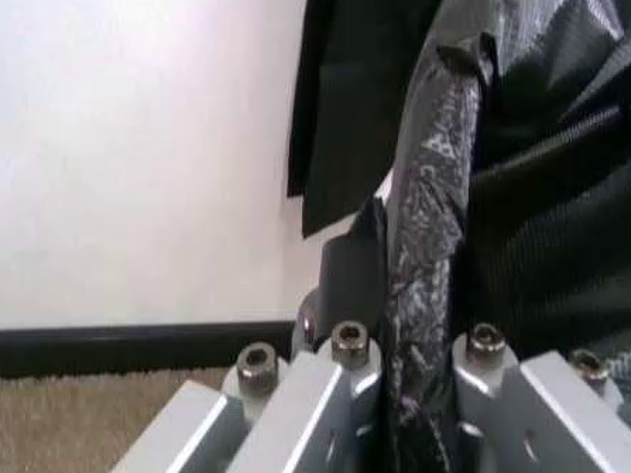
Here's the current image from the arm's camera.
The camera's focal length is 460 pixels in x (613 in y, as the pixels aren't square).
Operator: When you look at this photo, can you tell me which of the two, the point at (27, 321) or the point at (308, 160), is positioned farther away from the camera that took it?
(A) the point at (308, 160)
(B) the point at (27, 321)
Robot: B
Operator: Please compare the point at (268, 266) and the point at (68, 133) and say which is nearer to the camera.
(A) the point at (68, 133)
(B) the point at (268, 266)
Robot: A
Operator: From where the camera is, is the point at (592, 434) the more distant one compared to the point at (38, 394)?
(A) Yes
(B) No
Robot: B
